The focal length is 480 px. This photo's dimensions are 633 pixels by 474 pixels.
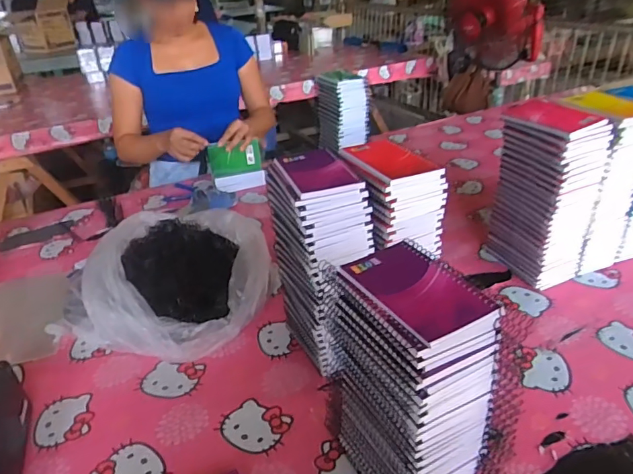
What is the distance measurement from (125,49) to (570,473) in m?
1.37

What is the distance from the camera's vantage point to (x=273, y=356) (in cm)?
73.1

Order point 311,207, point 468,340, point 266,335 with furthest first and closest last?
point 266,335 → point 311,207 → point 468,340

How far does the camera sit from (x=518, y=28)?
81.96 inches

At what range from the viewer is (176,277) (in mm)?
779

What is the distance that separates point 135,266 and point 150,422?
284 mm

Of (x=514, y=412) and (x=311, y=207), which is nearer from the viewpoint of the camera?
(x=514, y=412)

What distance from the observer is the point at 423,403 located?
1.279 feet

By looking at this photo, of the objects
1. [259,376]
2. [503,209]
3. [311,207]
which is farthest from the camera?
[503,209]

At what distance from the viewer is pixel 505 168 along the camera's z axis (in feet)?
2.71

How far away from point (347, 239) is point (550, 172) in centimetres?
36.0

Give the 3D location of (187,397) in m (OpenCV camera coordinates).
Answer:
(-0.182, 0.226, 0.670)

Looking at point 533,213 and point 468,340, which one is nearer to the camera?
point 468,340

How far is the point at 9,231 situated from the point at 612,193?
50.65 inches

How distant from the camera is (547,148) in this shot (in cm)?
72.4

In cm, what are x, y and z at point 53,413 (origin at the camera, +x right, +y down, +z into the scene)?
(-36.4, 24.4, 66.0)

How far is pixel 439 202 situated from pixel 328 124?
790 mm

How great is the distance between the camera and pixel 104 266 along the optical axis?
2.632ft

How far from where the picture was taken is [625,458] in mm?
562

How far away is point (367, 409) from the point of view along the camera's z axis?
1.611ft

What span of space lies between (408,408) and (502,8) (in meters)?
2.17

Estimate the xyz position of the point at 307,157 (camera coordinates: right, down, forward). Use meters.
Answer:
(-0.012, -0.109, 0.652)

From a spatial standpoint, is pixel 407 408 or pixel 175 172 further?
pixel 175 172
